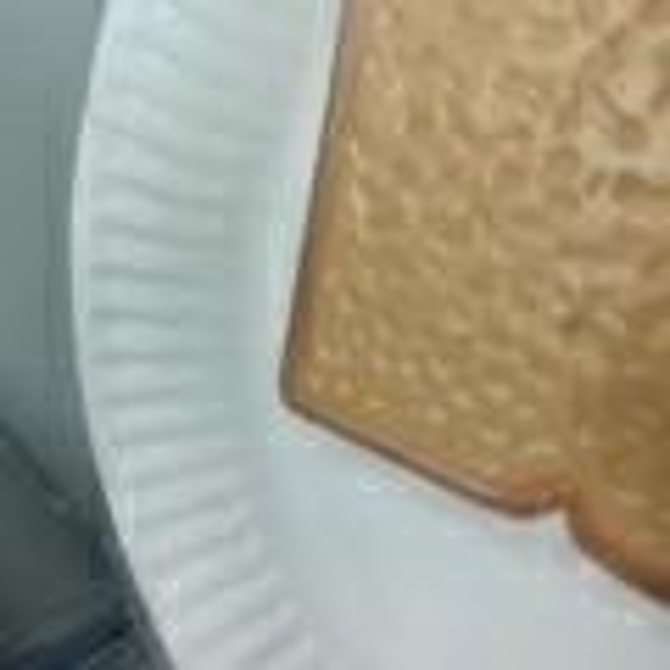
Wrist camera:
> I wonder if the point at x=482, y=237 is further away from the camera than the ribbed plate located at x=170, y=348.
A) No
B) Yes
A) No
